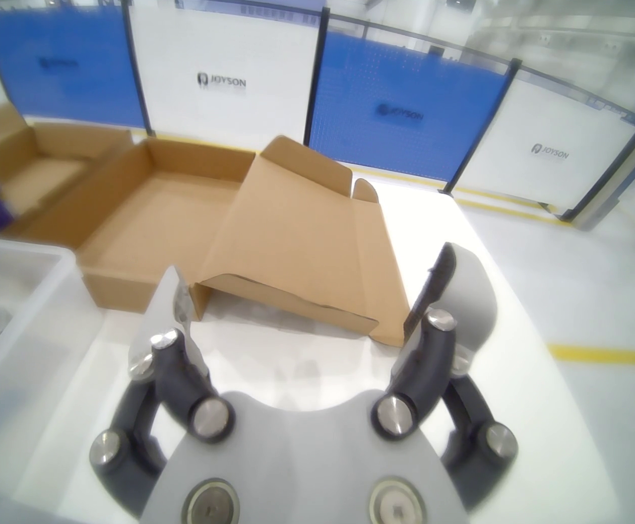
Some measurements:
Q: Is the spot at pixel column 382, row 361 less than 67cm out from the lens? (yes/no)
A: yes
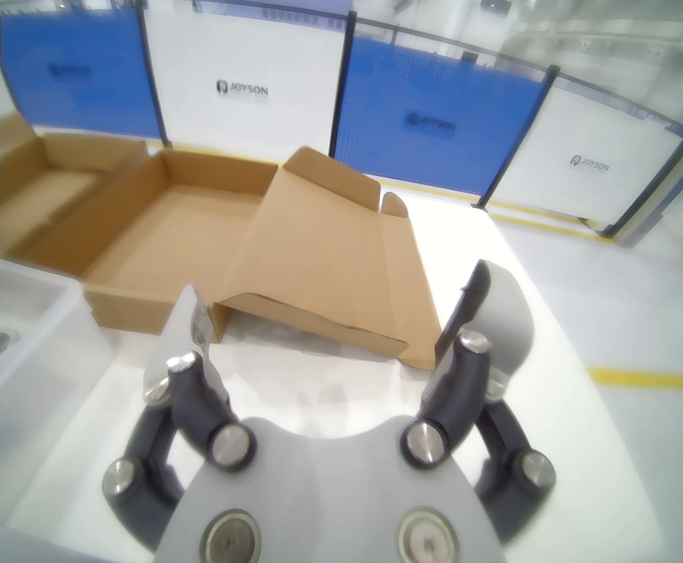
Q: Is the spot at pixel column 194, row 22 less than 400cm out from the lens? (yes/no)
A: yes
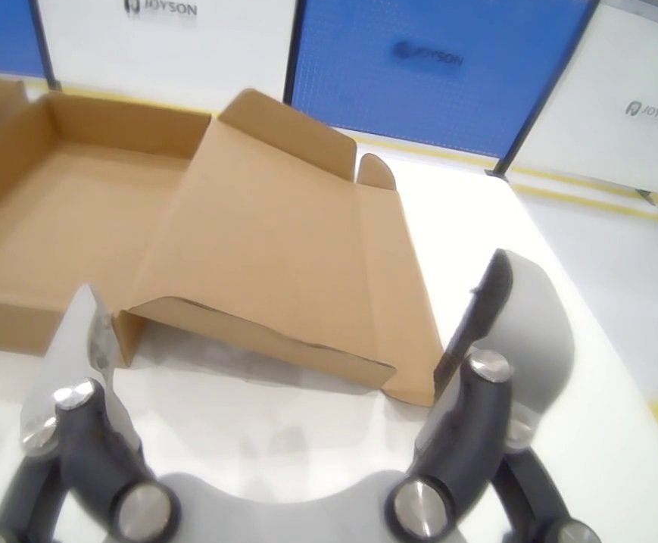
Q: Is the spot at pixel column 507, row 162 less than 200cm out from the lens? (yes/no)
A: no
